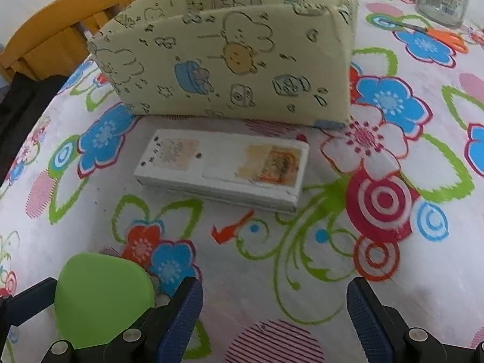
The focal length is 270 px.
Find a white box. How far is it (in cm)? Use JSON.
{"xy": [250, 170], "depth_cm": 16.0}
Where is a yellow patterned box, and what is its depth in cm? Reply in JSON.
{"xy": [253, 38], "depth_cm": 12.5}
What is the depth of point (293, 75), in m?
0.145
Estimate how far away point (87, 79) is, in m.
0.288
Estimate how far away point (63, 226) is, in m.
0.187
